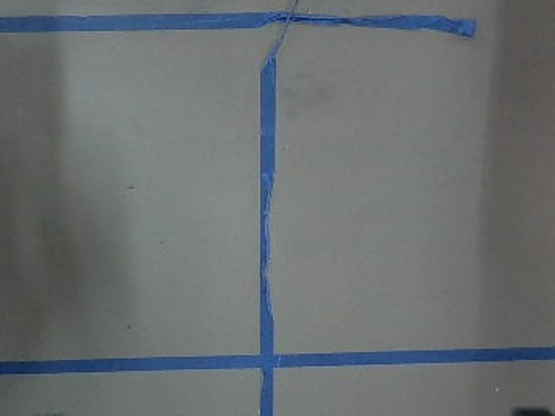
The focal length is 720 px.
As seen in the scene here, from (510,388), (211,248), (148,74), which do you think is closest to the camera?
(148,74)

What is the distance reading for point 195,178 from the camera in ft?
1.575

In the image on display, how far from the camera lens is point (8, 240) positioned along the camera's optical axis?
47.9 cm

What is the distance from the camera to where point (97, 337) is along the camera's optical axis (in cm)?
50.2

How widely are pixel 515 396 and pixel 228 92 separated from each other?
0.302m

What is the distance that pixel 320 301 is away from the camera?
51.0cm

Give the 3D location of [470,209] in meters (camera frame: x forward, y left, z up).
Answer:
(0.503, -0.130, -0.001)

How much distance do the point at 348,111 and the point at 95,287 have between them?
0.209 m

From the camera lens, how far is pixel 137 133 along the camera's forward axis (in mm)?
469

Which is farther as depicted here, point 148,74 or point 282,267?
point 282,267

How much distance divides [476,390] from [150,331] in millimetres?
238

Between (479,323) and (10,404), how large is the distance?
0.337 meters

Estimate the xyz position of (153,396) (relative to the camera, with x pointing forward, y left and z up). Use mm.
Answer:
(517, 88, -134)

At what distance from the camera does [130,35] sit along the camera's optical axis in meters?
0.452

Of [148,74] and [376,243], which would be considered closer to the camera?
[148,74]

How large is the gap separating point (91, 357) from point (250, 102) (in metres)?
0.210

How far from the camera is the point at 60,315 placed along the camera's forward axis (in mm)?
496

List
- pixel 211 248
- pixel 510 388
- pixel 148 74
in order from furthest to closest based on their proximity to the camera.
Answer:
pixel 510 388 → pixel 211 248 → pixel 148 74

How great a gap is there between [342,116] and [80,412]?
27.8 centimetres

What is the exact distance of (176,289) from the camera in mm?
499

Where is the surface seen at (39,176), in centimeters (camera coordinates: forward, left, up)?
(47.0, 15.7, 2.1)

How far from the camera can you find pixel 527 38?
476 millimetres

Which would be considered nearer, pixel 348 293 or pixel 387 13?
pixel 387 13
